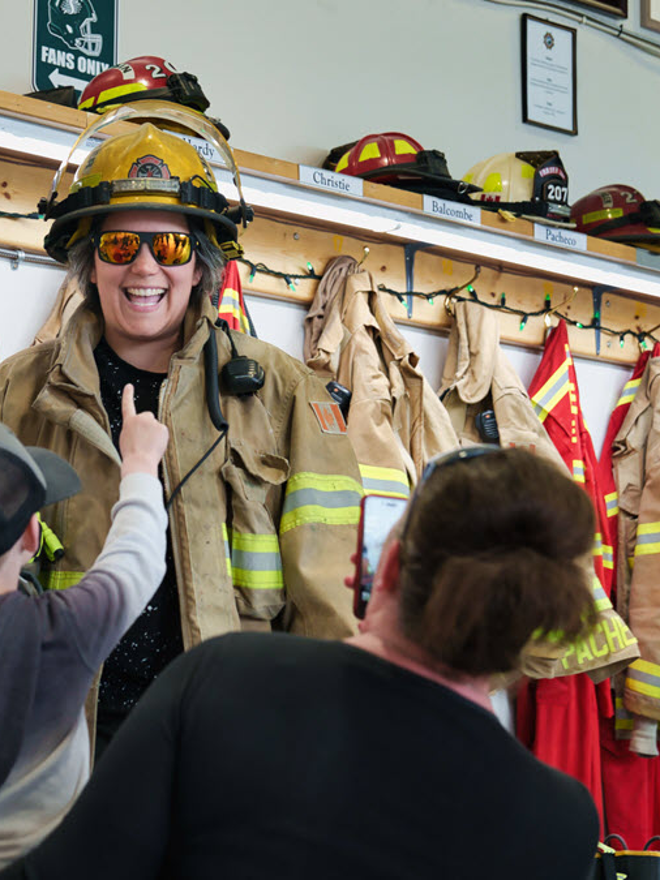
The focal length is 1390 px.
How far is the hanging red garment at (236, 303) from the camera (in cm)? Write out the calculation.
Opposite edges: (229, 260), (251, 336)
Actual span ≈ 23.6 cm
Span in pixels = √((251 - 229)² + (336 - 260)²) = 79 px
Depth = focal length × actual span / span in pixels = 1390 × 23.6 / 79 = 415.2 cm
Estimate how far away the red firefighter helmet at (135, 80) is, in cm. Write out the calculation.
Opposite edges: (78, 103), (208, 102)
Actual span ≈ 37.5 cm
Span in pixels = √((208 - 78)² + (103 - 102)²) = 130 px
Depth = focal length × actual span / span in pixels = 1390 × 37.5 / 130 = 401.0 cm
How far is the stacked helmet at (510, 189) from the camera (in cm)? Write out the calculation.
Opposite edges: (462, 180), (567, 180)
Actual span ≈ 37.8 cm
Span in pixels = 567 - 462 = 105 px
Depth = focal length × actual span / span in pixels = 1390 × 37.8 / 105 = 500.4 cm
